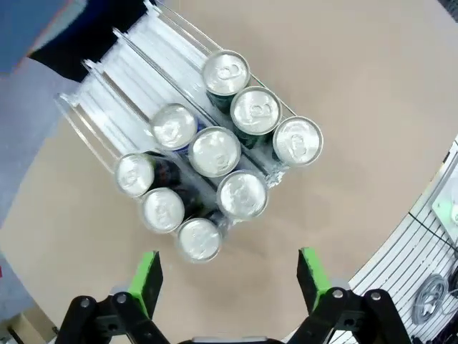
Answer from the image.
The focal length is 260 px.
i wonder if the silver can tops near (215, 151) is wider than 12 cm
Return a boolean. false
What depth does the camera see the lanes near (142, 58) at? 40.2 cm
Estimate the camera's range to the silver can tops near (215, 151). 26.1 cm
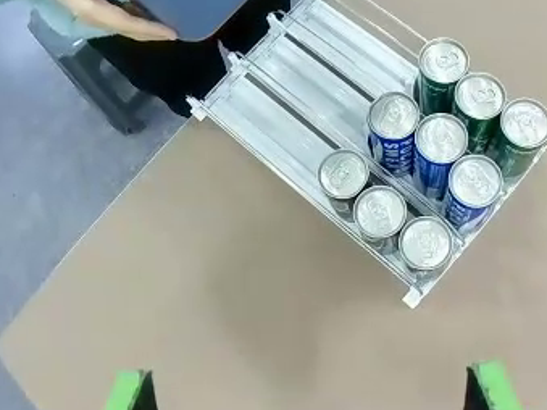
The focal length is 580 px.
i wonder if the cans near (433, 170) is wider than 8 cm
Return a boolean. false
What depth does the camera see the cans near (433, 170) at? 56.5 cm
